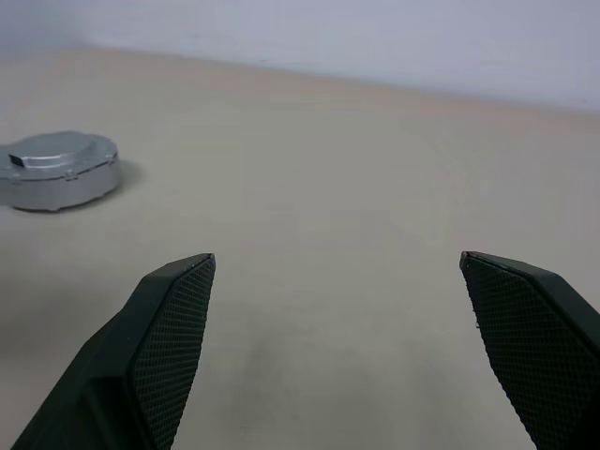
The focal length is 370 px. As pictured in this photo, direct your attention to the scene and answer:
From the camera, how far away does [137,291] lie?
2.89 inches

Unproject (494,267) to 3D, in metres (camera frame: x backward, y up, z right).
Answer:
(-0.087, -0.010, 0.046)

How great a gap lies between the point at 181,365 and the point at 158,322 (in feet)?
0.05

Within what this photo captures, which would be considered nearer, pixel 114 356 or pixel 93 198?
pixel 114 356

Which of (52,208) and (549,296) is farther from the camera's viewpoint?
(52,208)

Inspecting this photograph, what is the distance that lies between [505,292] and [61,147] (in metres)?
0.31

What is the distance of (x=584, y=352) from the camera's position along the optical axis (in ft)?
0.20

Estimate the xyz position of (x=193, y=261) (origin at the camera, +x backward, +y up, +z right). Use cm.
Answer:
(-9.4, -0.9, -2.7)

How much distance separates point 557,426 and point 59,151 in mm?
323

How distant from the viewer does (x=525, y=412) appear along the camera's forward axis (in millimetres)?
75

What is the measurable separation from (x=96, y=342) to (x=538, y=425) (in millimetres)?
83

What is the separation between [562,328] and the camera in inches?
2.57

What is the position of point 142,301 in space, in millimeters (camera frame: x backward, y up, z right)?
(-70, -15, -30)

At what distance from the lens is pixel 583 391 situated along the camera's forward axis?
0.202 feet

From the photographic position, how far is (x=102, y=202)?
291mm

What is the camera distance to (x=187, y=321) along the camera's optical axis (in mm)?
81

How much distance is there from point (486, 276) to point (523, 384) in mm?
25

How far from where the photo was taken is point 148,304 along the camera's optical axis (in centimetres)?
7.0

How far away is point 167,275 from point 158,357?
19 millimetres

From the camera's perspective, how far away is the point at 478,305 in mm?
95
